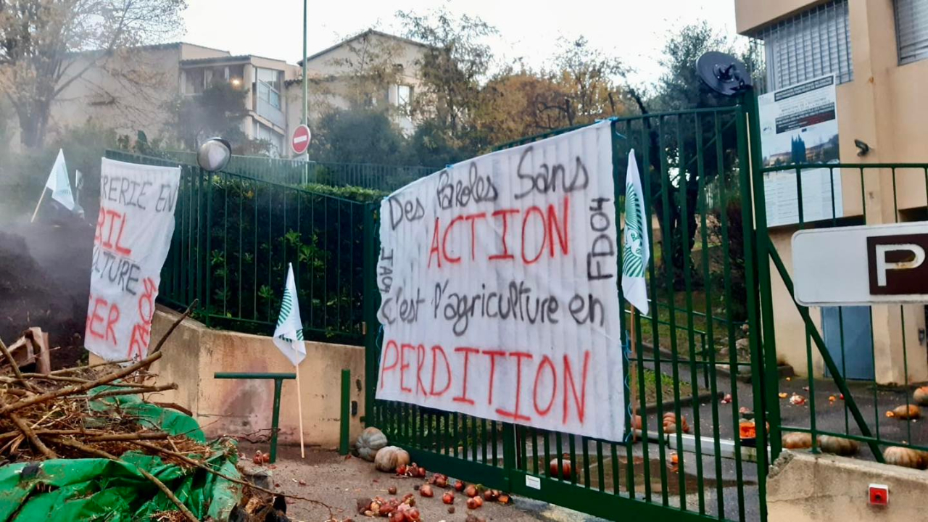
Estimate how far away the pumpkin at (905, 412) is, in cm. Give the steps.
Endpoints: (886, 413), (921, 413)
Real span ≈ 37.5 cm
Span in pixels = 921 - 886 = 35 px
Focal length ≈ 740 px
Distance from the camera = focal length * real span / span in pixels = 740 * 37.5 / 35 = 792.9 cm
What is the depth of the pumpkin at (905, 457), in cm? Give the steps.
Endpoints: (883, 453), (927, 461)
Real span ≈ 28.9 cm
Span in pixels = sqrt((927 - 883)^2 + (461 - 453)^2) = 45 px
Distance from the camera = focal length * real span / span in pixels = 740 * 28.9 / 45 = 475.2 cm
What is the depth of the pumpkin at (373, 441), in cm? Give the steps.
Endpoints: (357, 455), (382, 431)
Real span ≈ 31.6 cm
Span in pixels = sqrt((382 - 357)^2 + (455 - 431)^2) = 35 px
Distance from the camera = focal length * real span / span in pixels = 740 * 31.6 / 35 = 668.1 cm
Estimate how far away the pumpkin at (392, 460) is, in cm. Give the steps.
Endpoints: (374, 459), (410, 459)
Real span ≈ 31.5 cm
Span in pixels = 410 - 374 = 36 px
Distance from the camera = focal length * real span / span in pixels = 740 * 31.5 / 36 = 647.5 cm
